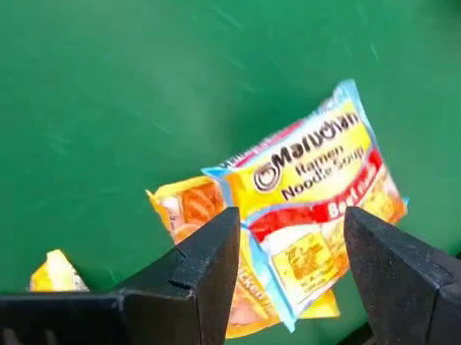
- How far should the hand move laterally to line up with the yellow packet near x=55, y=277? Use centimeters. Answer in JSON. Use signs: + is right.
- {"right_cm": -19.6}
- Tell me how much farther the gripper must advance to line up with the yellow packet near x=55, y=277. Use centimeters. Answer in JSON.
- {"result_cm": 13.3}
